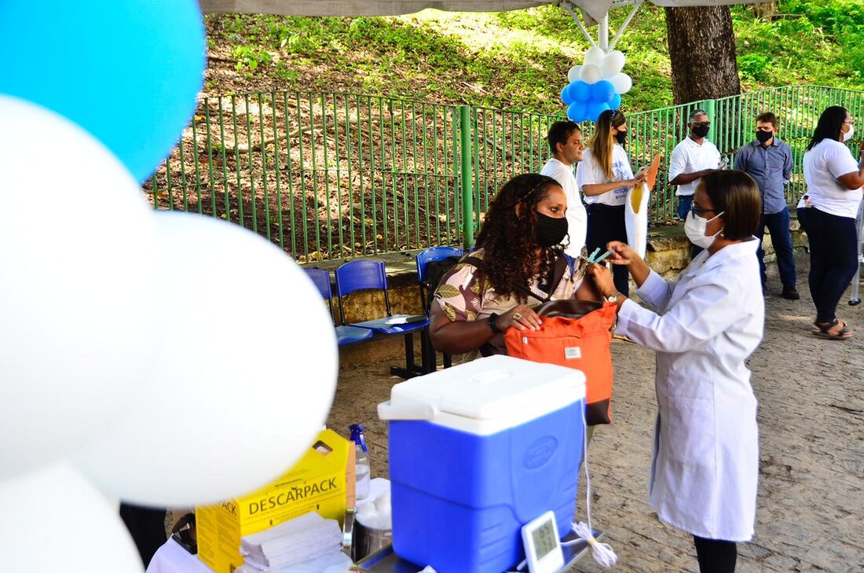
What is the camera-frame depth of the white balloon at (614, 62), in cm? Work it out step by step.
Edge pixels: (612, 51), (612, 77)
True size across the view ≈ 24.9 cm
Size in pixels = 77 − 51 = 26 px
Focal length ≈ 770 px
Distance from the camera = focal length × true size / size in pixels = 770 × 24.9 / 26 = 737.4 cm
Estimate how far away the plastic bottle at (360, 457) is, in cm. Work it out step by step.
Edge pixels: (357, 423), (364, 498)
True size across the view ≈ 24.5 cm
Size in pixels = √((364 − 357)² + (498 − 423)²) = 75 px
Distance from the camera = focal length × true size / size in pixels = 770 × 24.5 / 75 = 251.5 cm
